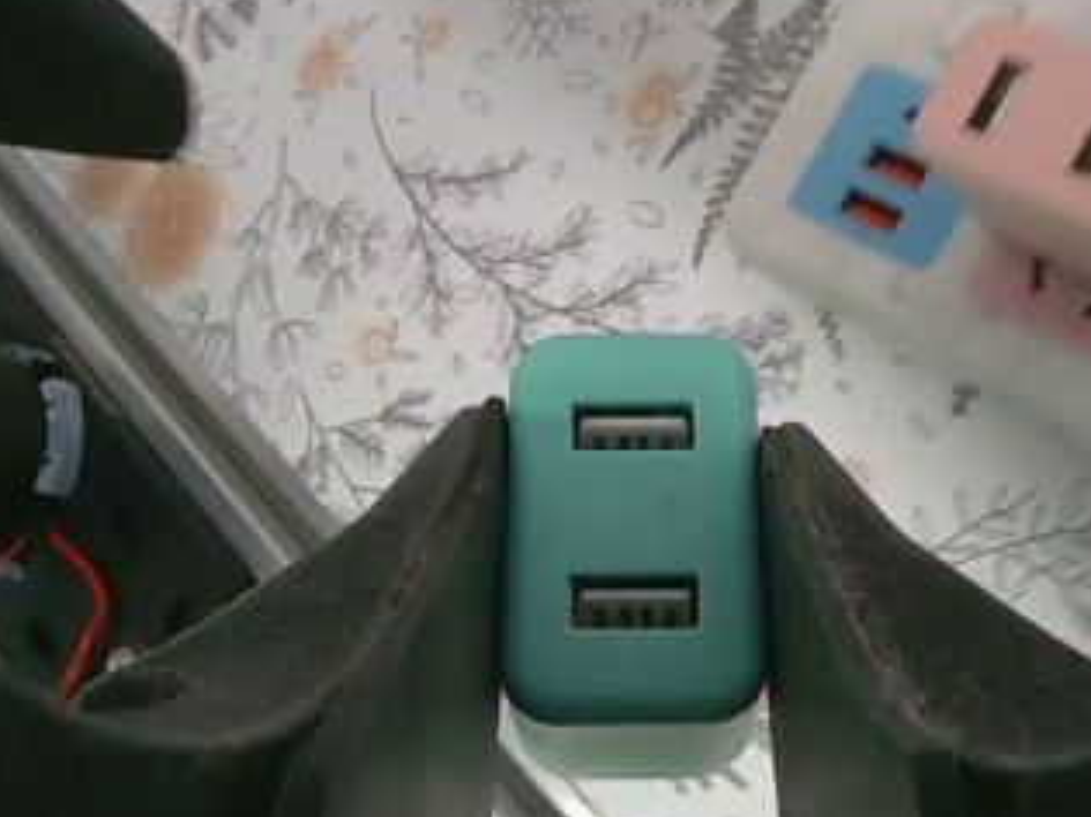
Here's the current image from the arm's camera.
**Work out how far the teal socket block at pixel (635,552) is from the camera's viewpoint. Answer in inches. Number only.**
5.0

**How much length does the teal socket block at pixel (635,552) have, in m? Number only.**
0.039

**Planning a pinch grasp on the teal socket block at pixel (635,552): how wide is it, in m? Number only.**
0.020

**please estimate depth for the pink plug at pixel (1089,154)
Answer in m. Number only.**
0.198

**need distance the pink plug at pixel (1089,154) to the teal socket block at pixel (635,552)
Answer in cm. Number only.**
10.6

